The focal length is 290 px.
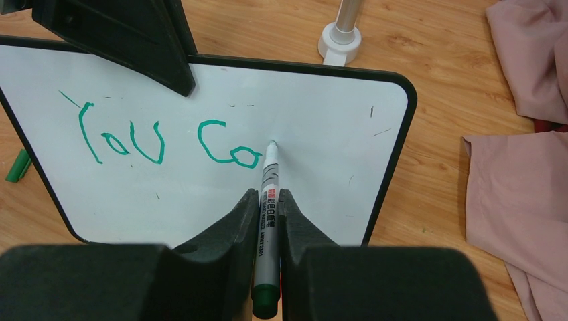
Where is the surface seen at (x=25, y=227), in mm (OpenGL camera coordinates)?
(-299, -80, -333)

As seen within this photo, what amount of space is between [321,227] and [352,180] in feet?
0.19

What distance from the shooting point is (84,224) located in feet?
0.93

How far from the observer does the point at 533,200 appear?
0.34 metres

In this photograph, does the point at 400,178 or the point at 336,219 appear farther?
the point at 400,178

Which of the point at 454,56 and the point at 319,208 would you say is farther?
the point at 454,56

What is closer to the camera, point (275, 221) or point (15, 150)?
point (275, 221)

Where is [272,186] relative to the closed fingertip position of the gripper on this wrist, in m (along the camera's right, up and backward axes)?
(0.001, 0.005, -0.004)

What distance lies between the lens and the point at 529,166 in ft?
1.16

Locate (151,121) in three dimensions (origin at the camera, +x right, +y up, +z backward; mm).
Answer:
(-95, 27, -208)

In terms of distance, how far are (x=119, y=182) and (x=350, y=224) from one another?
201 millimetres

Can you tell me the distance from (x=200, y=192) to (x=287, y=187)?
7.4cm

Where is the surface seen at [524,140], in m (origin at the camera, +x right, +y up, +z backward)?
(0.313, 0.023, -0.366)

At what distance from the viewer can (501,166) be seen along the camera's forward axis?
356mm

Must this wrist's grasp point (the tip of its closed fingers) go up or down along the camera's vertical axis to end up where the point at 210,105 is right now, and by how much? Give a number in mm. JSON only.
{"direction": "up", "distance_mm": 56}

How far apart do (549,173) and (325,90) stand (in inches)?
13.39

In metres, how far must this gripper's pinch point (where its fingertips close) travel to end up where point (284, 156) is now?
0.07

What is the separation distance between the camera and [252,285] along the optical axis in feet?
0.32

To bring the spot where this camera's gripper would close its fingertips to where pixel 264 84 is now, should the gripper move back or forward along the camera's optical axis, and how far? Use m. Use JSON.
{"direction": "forward", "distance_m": 0.036}

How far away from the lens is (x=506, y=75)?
1.329ft

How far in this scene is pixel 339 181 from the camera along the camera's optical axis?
0.727 feet

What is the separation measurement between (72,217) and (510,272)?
0.46m

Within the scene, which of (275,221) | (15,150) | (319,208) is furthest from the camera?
(15,150)

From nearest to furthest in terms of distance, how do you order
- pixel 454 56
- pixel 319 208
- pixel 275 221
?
pixel 275 221
pixel 319 208
pixel 454 56

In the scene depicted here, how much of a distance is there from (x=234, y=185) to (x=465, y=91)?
366mm

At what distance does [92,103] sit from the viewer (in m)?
0.20

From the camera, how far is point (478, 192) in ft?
1.11
